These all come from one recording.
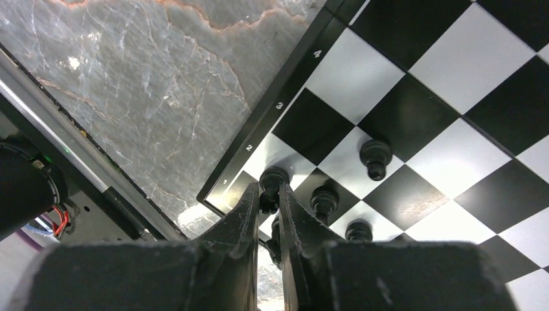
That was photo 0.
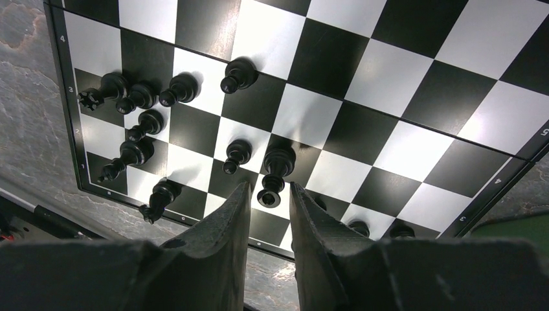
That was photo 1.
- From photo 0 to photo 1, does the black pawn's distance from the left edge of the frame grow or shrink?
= shrink
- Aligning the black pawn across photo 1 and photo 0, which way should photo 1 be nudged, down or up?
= down
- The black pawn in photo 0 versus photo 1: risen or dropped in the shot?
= dropped
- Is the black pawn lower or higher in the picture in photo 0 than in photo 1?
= lower
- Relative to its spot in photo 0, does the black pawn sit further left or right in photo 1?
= left
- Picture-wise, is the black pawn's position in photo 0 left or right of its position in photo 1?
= right
